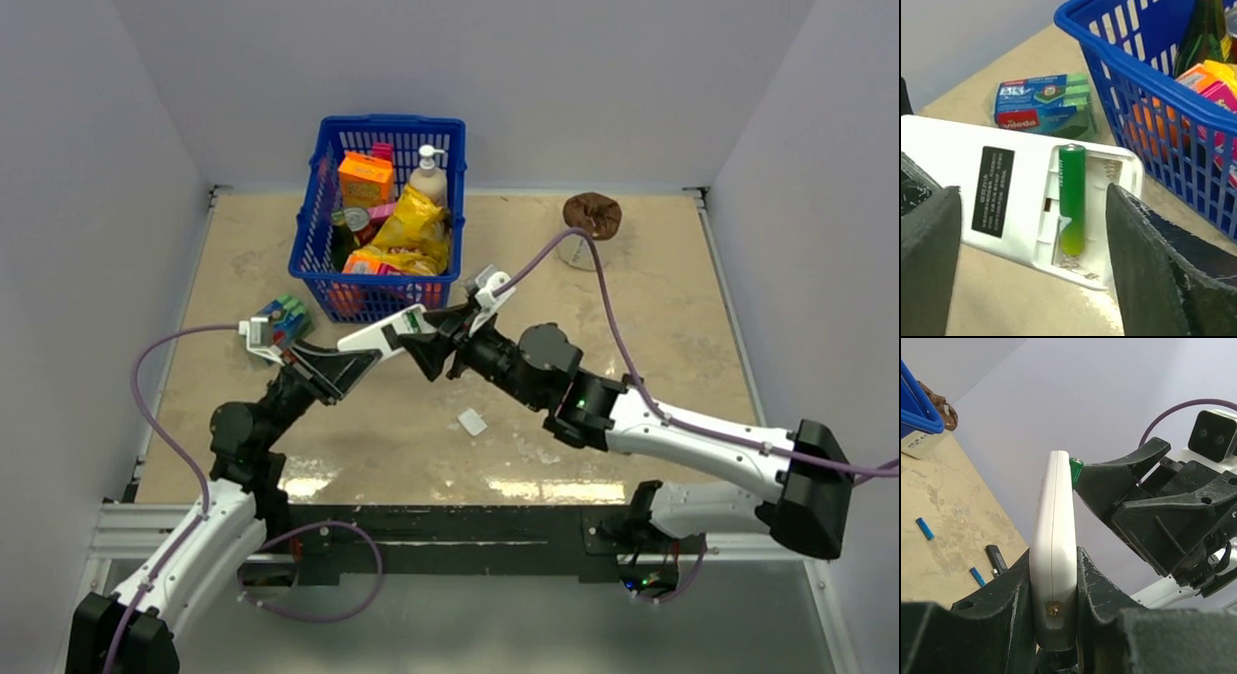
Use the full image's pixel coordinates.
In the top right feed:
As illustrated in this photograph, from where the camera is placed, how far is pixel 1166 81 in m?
0.30

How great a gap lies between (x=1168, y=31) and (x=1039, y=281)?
310mm

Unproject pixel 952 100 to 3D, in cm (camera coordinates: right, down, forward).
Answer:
(-18.8, -11.0, 65.7)

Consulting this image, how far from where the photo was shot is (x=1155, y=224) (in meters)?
0.11

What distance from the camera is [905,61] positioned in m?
0.63

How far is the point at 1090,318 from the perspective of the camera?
1.356 feet

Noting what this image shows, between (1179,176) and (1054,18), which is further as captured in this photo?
(1179,176)

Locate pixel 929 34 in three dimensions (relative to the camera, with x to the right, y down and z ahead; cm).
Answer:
(-22.2, -21.1, 63.4)

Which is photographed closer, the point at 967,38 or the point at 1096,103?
the point at 1096,103

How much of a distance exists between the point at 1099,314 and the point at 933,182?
280mm

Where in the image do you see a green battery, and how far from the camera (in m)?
[1070, 199], 0.154 m

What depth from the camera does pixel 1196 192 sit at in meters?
0.41

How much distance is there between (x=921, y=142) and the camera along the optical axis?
0.20m

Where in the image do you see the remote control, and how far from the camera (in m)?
(1029, 214), 0.164 m

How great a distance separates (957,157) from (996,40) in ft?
1.93

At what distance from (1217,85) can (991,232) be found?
0.24 m

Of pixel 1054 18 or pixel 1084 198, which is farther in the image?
pixel 1054 18

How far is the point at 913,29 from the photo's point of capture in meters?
0.61

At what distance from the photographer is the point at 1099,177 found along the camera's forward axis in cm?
15.8
